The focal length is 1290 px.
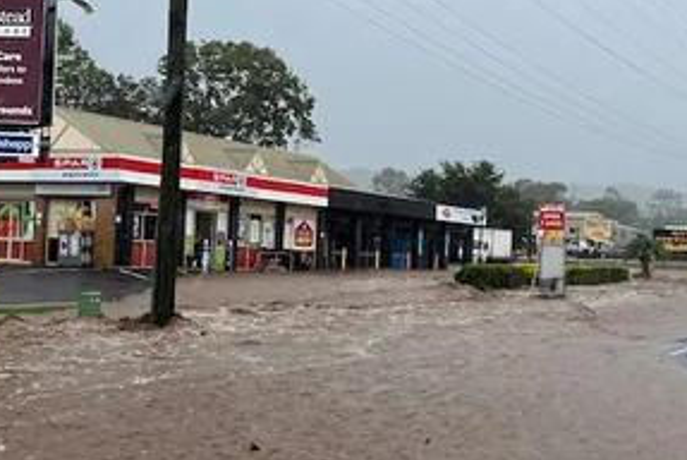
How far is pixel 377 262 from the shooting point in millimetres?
65317

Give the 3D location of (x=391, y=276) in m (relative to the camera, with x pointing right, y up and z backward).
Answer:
(1.90, -1.85, -50.99)

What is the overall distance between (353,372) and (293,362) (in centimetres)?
119

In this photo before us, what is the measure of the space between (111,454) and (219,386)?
4.19 metres

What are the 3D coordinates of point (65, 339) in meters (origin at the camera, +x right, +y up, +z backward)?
(-4.20, -1.65, -19.72)

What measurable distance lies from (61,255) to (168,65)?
25597 mm

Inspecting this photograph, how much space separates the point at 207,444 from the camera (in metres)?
11.4

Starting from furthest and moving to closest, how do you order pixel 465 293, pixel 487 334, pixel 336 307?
pixel 465 293, pixel 336 307, pixel 487 334

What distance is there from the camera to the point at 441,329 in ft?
81.7

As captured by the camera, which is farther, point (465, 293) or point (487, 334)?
point (465, 293)

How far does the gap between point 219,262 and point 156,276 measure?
27578mm

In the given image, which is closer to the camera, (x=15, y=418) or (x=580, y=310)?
(x=15, y=418)

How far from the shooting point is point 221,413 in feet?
43.0

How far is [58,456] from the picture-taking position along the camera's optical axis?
10.7 m

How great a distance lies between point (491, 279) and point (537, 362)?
23.2 meters

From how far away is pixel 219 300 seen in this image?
31.1 meters

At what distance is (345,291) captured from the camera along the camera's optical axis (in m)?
38.0

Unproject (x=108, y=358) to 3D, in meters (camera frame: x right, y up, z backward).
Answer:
(-3.17, -1.73, -17.59)

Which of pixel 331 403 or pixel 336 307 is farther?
pixel 336 307

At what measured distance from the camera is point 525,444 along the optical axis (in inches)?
472

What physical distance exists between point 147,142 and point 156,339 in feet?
112

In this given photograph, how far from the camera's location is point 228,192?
4964 cm

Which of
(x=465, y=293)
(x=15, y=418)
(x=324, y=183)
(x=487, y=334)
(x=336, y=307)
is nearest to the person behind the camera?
(x=15, y=418)
